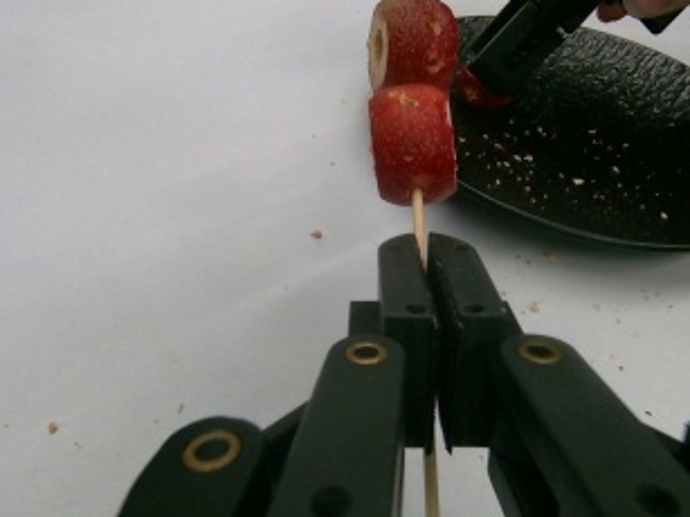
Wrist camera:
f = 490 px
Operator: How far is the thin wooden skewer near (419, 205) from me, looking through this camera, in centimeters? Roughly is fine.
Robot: I'd say 11 centimeters.
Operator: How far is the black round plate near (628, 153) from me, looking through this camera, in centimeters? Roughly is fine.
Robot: I'd say 25 centimeters.
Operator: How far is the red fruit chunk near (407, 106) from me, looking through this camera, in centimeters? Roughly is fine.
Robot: I'd say 10 centimeters.
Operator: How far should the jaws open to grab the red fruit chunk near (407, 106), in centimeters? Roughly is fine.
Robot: 2 centimeters, roughly.
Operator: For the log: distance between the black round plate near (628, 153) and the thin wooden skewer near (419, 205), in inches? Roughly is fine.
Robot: Around 7 inches.
